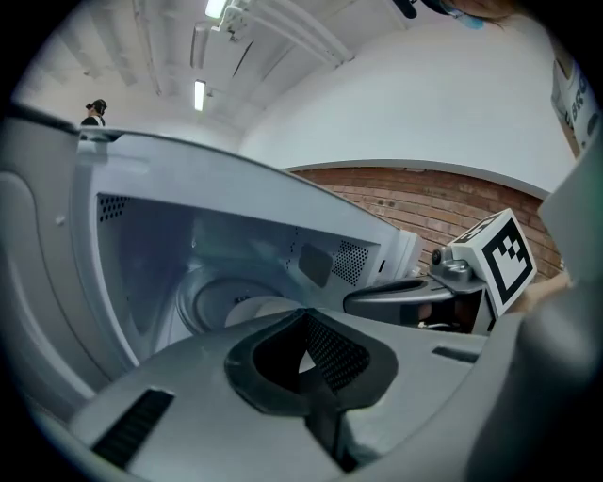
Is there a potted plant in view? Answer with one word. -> No
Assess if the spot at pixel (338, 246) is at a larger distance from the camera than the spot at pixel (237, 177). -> yep
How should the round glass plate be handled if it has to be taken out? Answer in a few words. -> Lift it gently and keep it level
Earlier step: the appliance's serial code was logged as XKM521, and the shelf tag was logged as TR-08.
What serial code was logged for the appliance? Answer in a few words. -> XKM521
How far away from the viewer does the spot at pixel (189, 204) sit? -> 6.4 cm
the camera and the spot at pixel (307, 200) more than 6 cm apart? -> yep
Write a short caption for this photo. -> Gripper reaching toward an open microwave
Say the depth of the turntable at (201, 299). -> 20.6 cm
